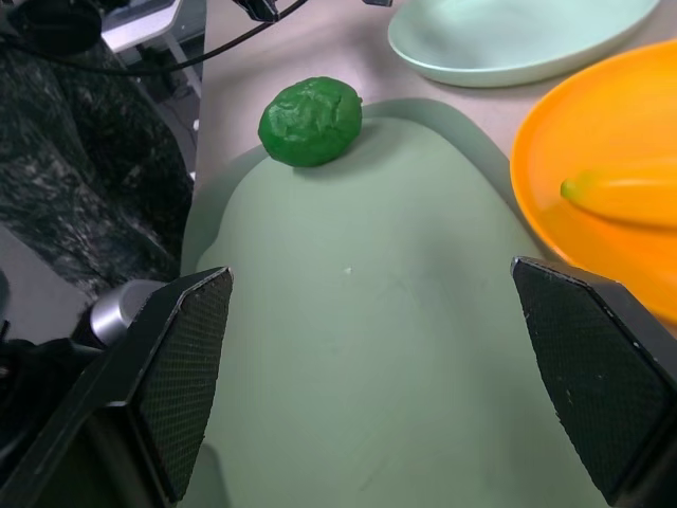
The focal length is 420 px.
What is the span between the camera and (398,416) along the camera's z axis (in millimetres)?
168

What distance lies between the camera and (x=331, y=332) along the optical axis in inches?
7.94

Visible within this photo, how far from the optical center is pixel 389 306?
201 millimetres

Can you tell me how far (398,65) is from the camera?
349 millimetres

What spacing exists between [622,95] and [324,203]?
18.4cm

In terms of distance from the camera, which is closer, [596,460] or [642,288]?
[596,460]

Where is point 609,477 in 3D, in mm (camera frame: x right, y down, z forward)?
(45, 36, 67)

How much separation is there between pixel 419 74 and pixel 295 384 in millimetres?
259

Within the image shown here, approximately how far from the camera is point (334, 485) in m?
0.159

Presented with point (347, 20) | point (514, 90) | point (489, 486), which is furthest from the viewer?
point (347, 20)

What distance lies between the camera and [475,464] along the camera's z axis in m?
0.148

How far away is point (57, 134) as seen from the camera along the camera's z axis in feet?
1.684

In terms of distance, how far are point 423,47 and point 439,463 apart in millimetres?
323

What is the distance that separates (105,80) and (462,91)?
1.826ft

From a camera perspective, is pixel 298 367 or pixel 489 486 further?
pixel 298 367

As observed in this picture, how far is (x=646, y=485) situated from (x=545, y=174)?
7.24 inches

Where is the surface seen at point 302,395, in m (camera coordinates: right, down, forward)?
(-0.014, 0.063, 0.186)

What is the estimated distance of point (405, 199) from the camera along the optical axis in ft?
0.795

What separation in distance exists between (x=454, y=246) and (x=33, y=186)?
0.515m

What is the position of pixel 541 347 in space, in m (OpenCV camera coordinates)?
(0.045, 0.020, 0.089)

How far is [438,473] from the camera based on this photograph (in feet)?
0.493

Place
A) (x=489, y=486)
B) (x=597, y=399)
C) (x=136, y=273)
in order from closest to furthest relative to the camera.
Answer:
(x=597, y=399)
(x=489, y=486)
(x=136, y=273)
